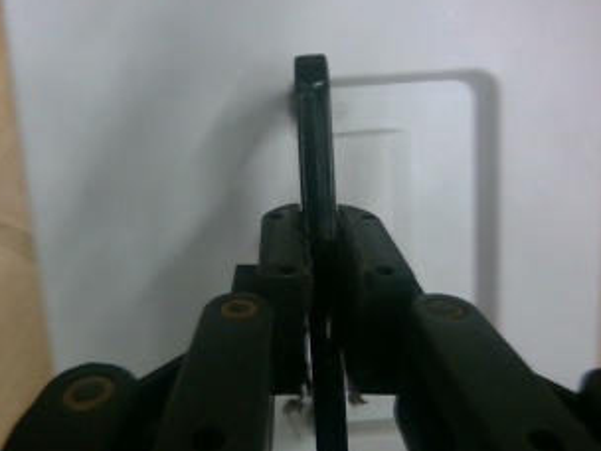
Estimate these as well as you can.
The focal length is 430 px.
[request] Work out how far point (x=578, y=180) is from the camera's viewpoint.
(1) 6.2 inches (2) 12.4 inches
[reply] (1) 6.2 inches
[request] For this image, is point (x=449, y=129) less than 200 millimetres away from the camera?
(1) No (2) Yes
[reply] (2) Yes
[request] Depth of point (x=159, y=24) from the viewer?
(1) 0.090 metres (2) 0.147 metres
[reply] (2) 0.147 metres
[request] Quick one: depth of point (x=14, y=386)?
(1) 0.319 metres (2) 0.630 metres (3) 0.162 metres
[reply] (3) 0.162 metres
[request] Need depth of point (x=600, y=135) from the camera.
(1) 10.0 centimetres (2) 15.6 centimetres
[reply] (2) 15.6 centimetres
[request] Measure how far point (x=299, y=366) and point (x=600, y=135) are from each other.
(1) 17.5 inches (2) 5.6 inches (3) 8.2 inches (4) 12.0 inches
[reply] (2) 5.6 inches
